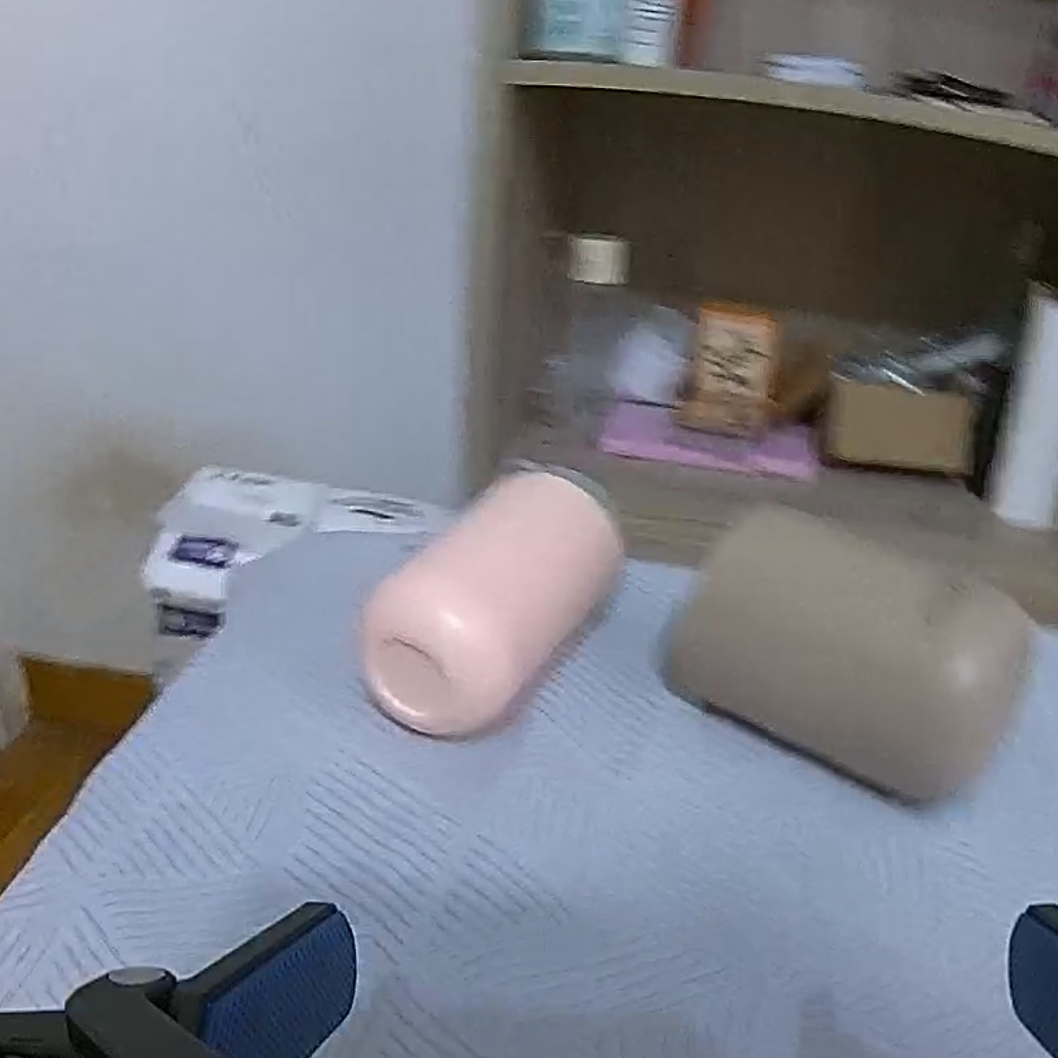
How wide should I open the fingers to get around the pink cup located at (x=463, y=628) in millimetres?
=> About 57 millimeters.
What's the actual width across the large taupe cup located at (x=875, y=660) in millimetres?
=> About 72 millimeters.
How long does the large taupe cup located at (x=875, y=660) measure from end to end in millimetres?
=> About 110 millimeters.
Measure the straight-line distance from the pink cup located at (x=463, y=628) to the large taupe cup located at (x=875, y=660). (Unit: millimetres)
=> About 128 millimeters.
